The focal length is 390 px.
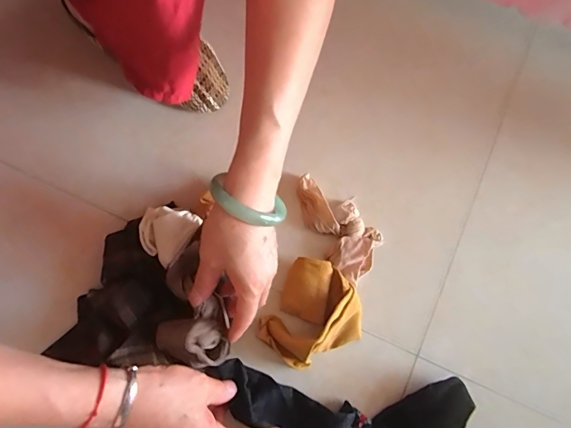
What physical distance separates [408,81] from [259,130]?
0.985ft

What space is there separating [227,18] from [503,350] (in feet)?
1.734

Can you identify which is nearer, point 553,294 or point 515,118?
point 553,294

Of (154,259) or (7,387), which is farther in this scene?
(154,259)

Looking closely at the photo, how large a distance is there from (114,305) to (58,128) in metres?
0.243

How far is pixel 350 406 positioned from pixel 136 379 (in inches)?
8.94

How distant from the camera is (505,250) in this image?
1.471 feet

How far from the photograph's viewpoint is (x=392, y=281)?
1.488 ft

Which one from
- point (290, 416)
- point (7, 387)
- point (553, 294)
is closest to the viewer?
point (7, 387)

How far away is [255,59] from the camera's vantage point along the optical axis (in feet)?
0.953

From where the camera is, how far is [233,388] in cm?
37.7

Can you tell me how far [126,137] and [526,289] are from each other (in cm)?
50.5

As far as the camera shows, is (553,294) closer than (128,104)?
Yes

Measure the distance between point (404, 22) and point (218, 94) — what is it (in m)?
0.255

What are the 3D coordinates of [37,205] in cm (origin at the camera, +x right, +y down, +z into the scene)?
(-28.8, -1.0, 45.3)

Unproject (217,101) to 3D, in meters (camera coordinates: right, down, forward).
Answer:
(-0.082, -0.135, 0.467)

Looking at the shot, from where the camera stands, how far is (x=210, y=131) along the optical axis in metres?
0.478

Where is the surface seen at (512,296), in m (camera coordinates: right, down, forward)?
(0.256, 0.093, 0.439)

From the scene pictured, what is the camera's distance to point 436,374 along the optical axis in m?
0.423

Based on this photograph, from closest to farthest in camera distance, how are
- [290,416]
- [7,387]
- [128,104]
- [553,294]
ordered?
1. [7,387]
2. [290,416]
3. [553,294]
4. [128,104]

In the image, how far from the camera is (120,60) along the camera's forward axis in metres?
0.385

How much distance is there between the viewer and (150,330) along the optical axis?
15.18 inches

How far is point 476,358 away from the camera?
0.430 meters
